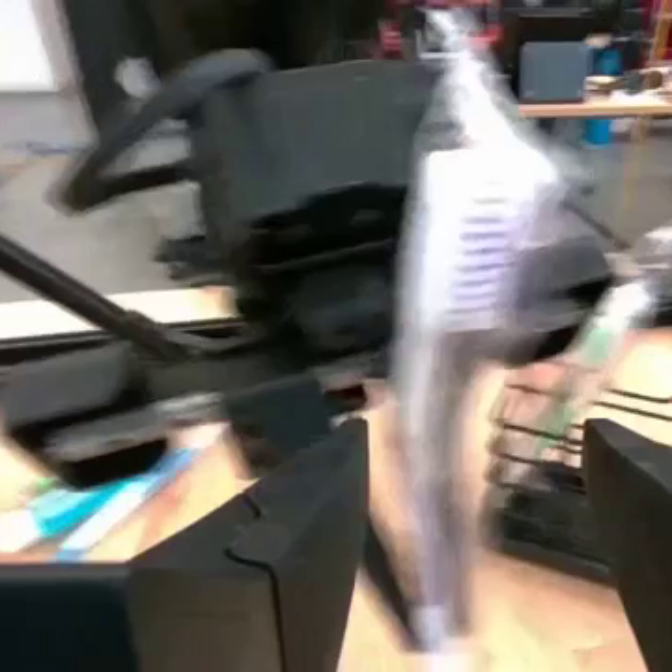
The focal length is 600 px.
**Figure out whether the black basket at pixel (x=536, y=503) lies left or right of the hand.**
Right.

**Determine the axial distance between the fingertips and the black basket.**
23.3 cm.

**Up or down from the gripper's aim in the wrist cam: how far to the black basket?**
18.2 cm down.

